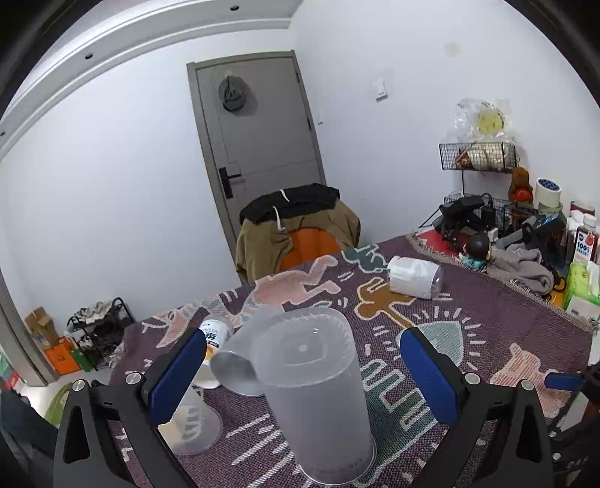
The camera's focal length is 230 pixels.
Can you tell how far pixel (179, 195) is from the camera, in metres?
1.444 m
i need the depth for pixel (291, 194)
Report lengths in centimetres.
112.0 cm
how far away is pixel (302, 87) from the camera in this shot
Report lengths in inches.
59.2 in
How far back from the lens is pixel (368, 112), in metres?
1.049 m
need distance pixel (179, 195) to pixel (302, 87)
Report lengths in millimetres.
1299 mm
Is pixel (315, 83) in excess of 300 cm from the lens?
No
